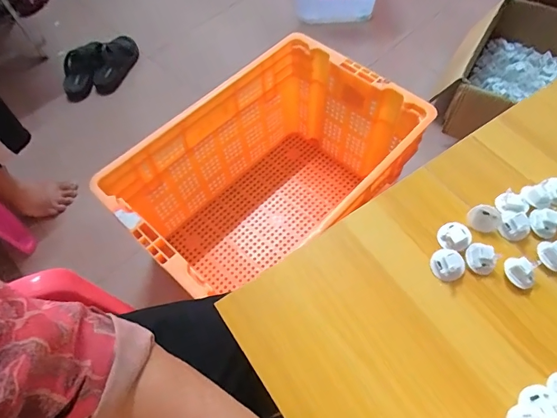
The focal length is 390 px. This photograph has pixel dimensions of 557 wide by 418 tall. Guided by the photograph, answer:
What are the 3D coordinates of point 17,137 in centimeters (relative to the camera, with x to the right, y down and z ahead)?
(-62.2, -17.0, 93.1)

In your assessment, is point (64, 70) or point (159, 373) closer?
point (159, 373)

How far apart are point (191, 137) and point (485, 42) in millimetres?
986

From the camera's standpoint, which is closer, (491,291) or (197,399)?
(197,399)

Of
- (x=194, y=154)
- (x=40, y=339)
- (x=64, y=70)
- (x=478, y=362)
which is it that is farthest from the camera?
(x=64, y=70)

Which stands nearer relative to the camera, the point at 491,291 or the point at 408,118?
the point at 491,291

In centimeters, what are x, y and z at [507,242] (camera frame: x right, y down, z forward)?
(24.6, 3.6, 42.0)

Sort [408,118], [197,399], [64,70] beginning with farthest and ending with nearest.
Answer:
1. [64,70]
2. [408,118]
3. [197,399]

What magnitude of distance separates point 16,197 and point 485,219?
3.444 feet

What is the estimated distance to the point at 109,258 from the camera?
1.04 m

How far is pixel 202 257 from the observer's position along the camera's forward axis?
0.98 meters

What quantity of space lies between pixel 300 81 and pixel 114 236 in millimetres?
654

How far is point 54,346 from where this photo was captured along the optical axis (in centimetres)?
23.6

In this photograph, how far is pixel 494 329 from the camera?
392mm

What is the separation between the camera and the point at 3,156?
2.995 ft

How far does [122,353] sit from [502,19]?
1.44 meters

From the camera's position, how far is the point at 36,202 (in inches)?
41.03

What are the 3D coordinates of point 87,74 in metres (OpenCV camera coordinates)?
(-0.645, -0.455, 1.323)

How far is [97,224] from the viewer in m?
1.06

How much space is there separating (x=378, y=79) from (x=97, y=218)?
808mm

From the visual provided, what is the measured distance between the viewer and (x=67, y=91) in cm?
132.8

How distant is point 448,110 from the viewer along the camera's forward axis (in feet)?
3.51

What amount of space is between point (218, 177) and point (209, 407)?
0.81m
